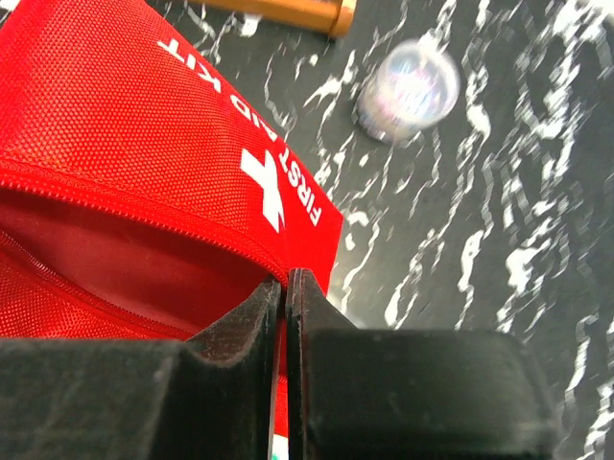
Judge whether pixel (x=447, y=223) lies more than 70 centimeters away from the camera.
No

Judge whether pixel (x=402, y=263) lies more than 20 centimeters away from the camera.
Yes

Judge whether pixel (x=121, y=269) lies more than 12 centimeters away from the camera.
Yes

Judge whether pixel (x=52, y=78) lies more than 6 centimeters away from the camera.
Yes

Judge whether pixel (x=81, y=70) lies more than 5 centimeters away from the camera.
Yes

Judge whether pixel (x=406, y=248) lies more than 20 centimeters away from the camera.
Yes

